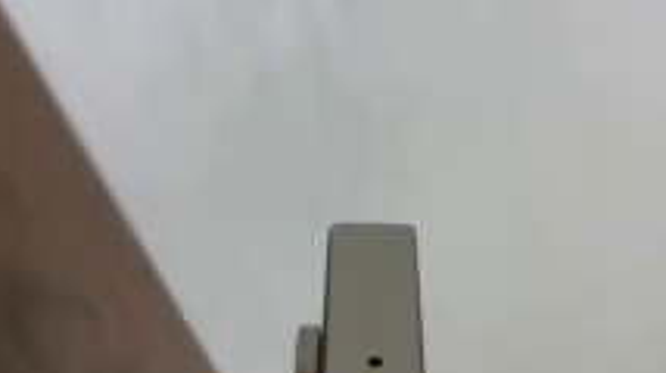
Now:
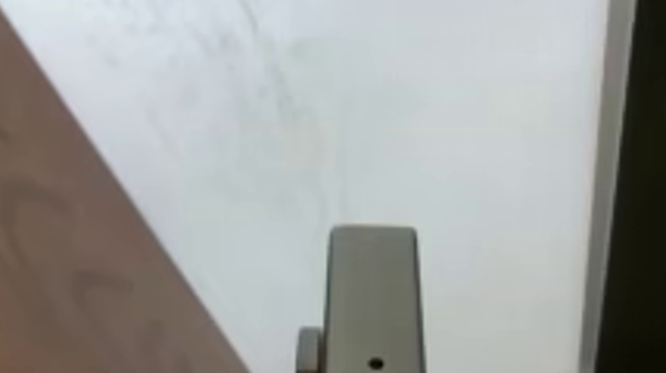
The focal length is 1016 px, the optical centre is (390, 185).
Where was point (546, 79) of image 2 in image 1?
out of view
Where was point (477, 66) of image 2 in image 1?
[593, 54]
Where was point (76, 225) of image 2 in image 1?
[21, 217]
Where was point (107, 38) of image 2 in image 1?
out of view
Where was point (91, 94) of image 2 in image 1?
[65, 43]
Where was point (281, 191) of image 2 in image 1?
[310, 209]
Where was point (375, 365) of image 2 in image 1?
on the gripper
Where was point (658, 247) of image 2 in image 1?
out of view
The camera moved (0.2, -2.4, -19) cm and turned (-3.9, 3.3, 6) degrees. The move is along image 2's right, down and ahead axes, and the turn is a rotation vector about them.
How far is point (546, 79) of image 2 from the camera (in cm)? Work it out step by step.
Match in image 1: out of view, so can't triangulate
Depth by eye ≈ 67.3 cm
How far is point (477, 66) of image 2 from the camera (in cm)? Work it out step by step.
Match in image 1: (593, 54)
Lens distortion: small
With the camera's turn undone = (593, 54) rotated by (3.9, -3.3, -6) degrees = (516, -33)
Parallax in y = -33 − 66 = -99 px
Pixels from centre = -33 − 185 = -218 px
Depth = (focal length × move down − pixels from centre × move ahead) / parallax = (1016 × (-2.4) − (-218) × (-19)) / (-99) = (-2438.4 − 4142) / (-99) = -6580.4 / (-99) = 66.5 cm
